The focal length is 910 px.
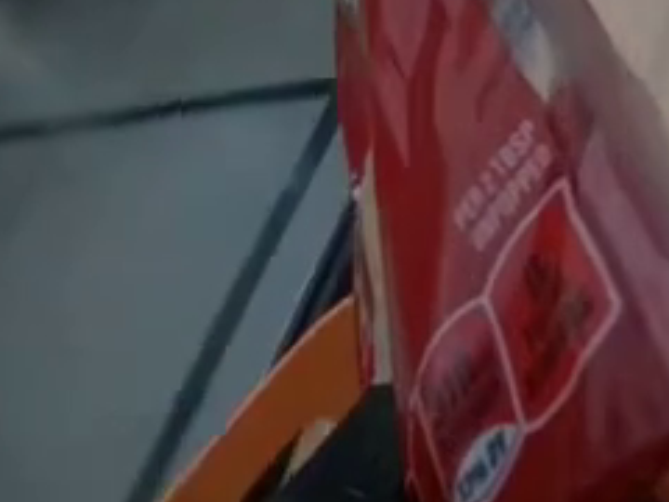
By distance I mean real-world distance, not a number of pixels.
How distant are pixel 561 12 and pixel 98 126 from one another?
2.655 metres

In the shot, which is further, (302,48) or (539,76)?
(302,48)

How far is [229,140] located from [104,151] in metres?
0.485

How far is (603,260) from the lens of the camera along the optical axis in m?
0.063

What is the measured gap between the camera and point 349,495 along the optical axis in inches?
2.95

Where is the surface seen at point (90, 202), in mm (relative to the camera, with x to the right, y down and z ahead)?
(-631, -125, 2374)

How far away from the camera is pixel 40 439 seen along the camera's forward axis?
1.872 meters

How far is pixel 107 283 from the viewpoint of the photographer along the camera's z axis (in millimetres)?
2102

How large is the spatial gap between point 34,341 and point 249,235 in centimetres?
59.5

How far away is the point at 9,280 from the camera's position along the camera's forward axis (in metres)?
2.343

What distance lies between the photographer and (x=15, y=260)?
238.8cm

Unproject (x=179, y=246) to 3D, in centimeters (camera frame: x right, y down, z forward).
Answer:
(-34.5, -0.8, 204.1)

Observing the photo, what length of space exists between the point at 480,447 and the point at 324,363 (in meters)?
0.220

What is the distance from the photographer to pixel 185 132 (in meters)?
2.341

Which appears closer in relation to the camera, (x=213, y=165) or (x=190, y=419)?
(x=190, y=419)

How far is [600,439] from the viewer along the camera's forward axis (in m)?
0.061

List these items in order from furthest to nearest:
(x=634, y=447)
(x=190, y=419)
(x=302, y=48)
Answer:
1. (x=302, y=48)
2. (x=190, y=419)
3. (x=634, y=447)

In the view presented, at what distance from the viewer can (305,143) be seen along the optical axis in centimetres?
202.7

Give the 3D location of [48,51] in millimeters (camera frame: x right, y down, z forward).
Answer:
(-993, -693, 3196)

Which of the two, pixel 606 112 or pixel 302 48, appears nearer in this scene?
pixel 606 112

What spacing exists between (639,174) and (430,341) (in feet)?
0.076

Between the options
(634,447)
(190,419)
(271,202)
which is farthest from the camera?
(271,202)
